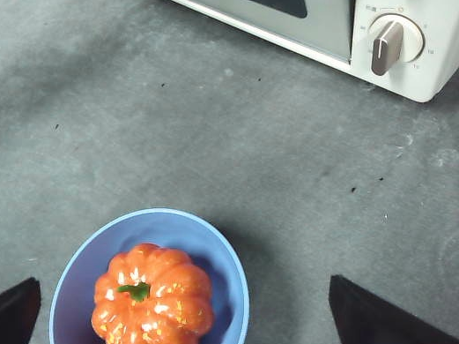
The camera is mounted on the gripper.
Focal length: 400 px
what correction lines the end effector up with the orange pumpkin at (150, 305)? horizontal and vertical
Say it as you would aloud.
two centimetres left, eight centimetres down

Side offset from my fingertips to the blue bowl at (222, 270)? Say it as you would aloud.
three centimetres right

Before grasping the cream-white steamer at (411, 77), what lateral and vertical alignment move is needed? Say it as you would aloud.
sixteen centimetres right, five centimetres up

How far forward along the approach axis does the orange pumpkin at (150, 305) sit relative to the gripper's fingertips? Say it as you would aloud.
ten centimetres

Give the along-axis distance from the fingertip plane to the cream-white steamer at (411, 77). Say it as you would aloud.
eighteen centimetres

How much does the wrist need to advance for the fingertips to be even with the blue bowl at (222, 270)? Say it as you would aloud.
fourteen centimetres

